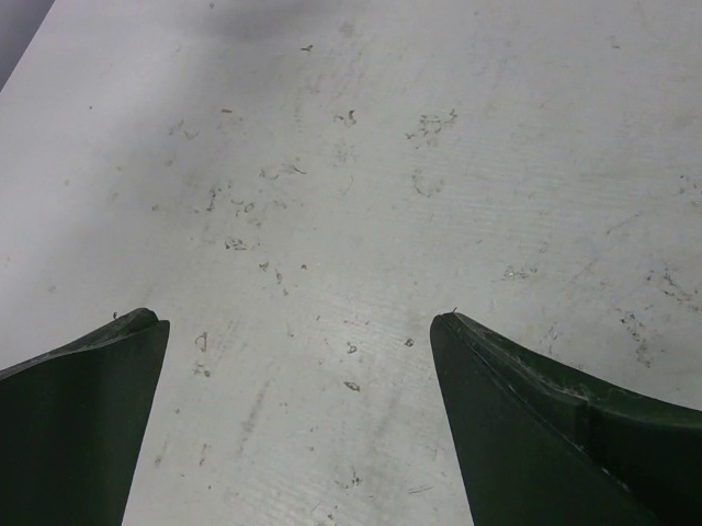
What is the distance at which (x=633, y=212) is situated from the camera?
0.287 meters

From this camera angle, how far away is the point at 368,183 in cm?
35.1

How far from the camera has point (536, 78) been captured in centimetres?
33.9

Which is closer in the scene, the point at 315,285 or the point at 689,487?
the point at 689,487

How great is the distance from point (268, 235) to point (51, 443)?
0.288m

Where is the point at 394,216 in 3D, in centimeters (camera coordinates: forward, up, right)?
(33.4, 3.2, 2.9)

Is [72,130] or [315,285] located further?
[72,130]

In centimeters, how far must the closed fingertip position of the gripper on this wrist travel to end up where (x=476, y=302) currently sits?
17.3

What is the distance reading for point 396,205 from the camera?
0.337m

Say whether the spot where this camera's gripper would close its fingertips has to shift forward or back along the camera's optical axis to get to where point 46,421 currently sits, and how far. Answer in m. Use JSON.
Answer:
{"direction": "back", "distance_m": 0.071}

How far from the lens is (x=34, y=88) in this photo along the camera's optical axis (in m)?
0.556

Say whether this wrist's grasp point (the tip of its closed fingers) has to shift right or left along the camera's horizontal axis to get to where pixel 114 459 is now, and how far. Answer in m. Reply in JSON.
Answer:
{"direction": "left", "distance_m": 0.039}

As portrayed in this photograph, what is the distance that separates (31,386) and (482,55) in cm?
36.5

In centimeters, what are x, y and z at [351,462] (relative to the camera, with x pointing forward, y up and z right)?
(28.3, -11.9, 0.0)

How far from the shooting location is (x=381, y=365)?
0.981ft

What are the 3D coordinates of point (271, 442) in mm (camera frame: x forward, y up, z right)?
(303, -115, -52)

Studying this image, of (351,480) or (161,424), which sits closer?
(351,480)

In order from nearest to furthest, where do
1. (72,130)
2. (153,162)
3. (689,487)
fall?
1. (689,487)
2. (153,162)
3. (72,130)

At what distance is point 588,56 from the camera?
0.333 metres

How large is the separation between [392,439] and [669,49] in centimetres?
29.8

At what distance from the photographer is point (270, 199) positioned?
374 mm

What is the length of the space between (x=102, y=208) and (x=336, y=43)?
0.265 metres

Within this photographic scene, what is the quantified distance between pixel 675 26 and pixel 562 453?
34.8cm

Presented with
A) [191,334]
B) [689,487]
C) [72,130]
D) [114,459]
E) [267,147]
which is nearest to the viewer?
[689,487]

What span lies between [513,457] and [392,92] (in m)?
0.326

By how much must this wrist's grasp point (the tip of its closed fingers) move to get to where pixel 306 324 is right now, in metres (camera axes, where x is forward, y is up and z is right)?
(0.177, -0.024, -0.014)

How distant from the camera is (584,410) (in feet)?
0.250
